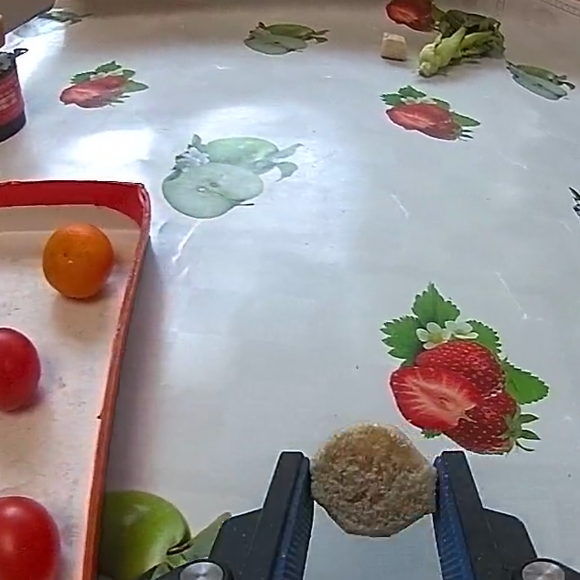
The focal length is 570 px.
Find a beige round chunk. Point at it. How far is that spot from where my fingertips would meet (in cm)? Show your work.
Where the fingertips would meet: pixel (368, 470), depth ≈ 13.1 cm
Beige round chunk: pixel (375, 484), depth ≈ 11.4 cm
Forward = object depth − fingertip depth = 11.4 − 13.1 = -1.7 cm
Right of the fingertips ≈ 0.1 cm
Down from the fingertips ≈ -0.1 cm
Distance = √(forward² + right² + down²) = √((-1.7)² + 0.1² + (-0.1)²) = 1.7 cm
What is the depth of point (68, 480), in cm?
18.7
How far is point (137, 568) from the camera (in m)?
0.172
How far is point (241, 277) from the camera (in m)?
0.276
